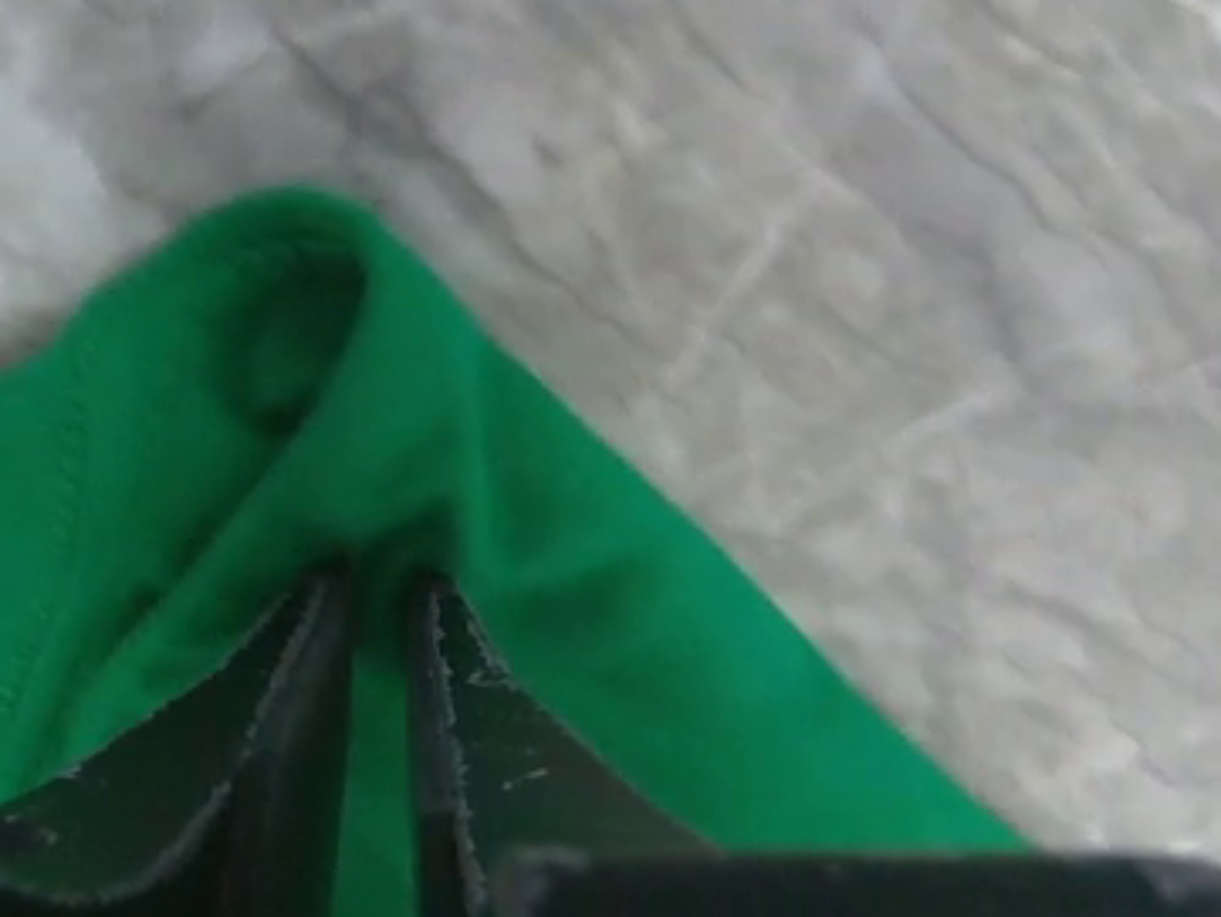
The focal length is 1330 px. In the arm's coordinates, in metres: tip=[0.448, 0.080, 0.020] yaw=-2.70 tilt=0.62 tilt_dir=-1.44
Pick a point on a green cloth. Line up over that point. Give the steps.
Green cloth: pixel (265, 404)
Going straight down, the gripper lands at: (365, 571)
Gap right in the picture ≈ -0.011 m
Gap up in the picture ≈ 0.022 m
Picture right, in the arm's axes = (cos(yaw), sin(yaw)) = (cos(-2.70), sin(-2.70)) = (-0.904, -0.427)
Picture up, in the arm's axes = (-sin(yaw), cos(yaw)) = (0.427, -0.904)
Move = gap right * picture right + gap up * picture up = -0.011 * (-0.904, -0.427) + 0.022 * (0.427, -0.904) = (0.019, -0.015) m
New position = tip + move = (0.448, 0.080) + (0.019, -0.015) = (0.467, 0.065) m
Distance to move = sqrt(0.019^2 + (-0.015)^2) = 0.024 m
Lined up to begin with (within 0.02 m)? 0.024 >= 0.02, so no
